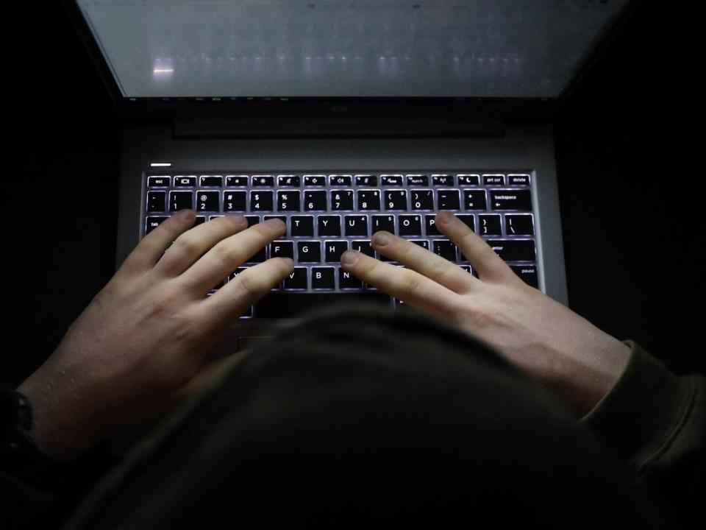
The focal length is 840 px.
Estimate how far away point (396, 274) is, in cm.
55.9
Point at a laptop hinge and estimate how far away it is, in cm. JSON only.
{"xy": [339, 126], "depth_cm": 60.0}
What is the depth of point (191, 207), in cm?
59.0
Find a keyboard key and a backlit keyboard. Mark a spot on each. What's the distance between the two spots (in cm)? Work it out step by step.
Keyboard key: at (309, 302), depth ~ 57.1 cm
Backlit keyboard: at (354, 218), depth ~ 58.9 cm
Difference in the image plane ~ 6.6 cm
Depth difference = 58.9 - 57.1 = 1.8 cm
Straight-line distance = sqrt(difference in the image plane**2 + depth difference**2) = sqrt(6.6**2 + 1.8**2) = 6.8 cm
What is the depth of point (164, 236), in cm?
57.2
